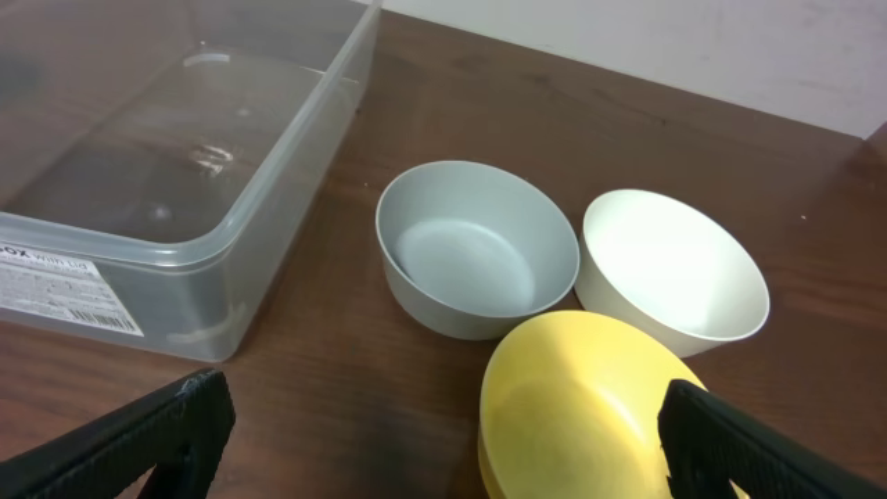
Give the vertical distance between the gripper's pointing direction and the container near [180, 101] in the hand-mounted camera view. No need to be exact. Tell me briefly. Estimate: 0.03 m up.
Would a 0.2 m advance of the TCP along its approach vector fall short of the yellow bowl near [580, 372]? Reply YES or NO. NO.
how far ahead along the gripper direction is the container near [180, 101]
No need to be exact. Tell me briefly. Roughly 0.31 m ahead of the tips.
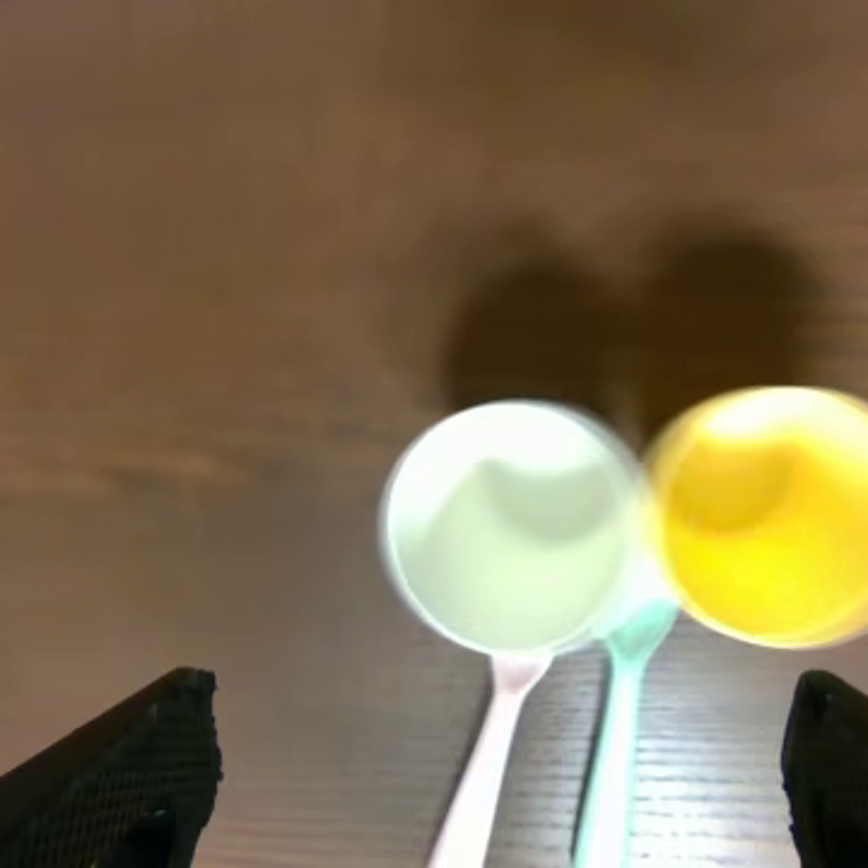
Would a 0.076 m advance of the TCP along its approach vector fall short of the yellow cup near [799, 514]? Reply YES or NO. YES.
